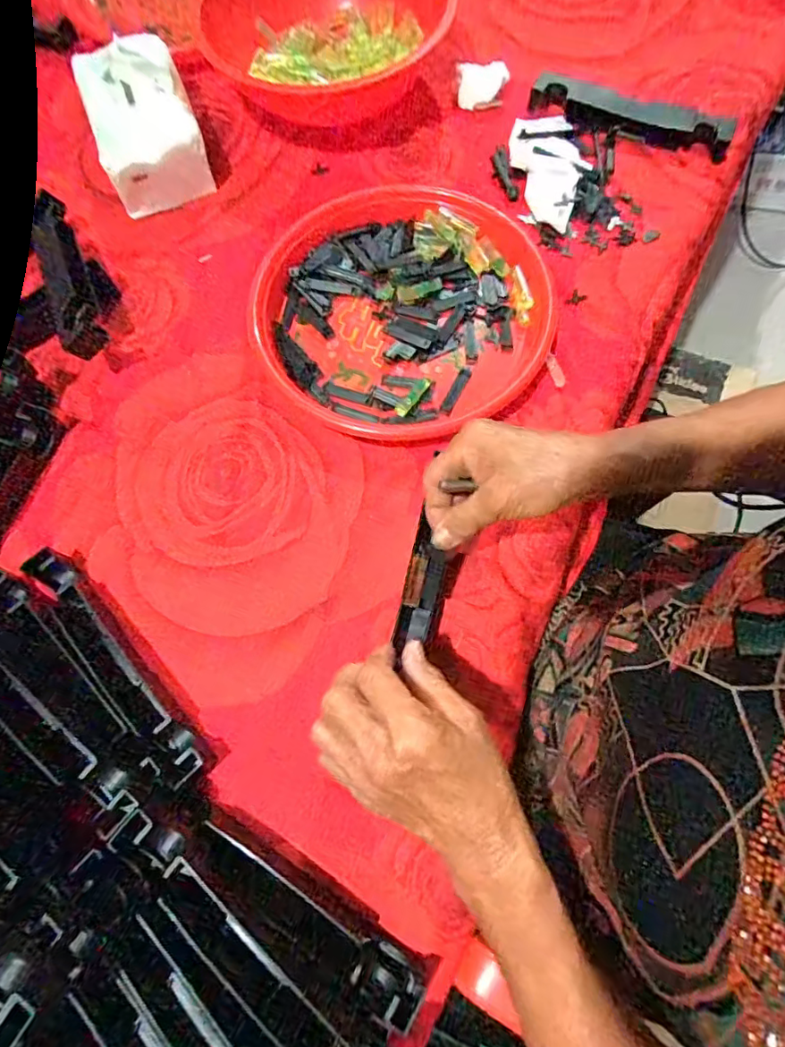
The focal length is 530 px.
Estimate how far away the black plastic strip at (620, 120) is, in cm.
50.7
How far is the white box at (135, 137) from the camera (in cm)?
51.8
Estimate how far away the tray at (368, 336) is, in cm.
46.4
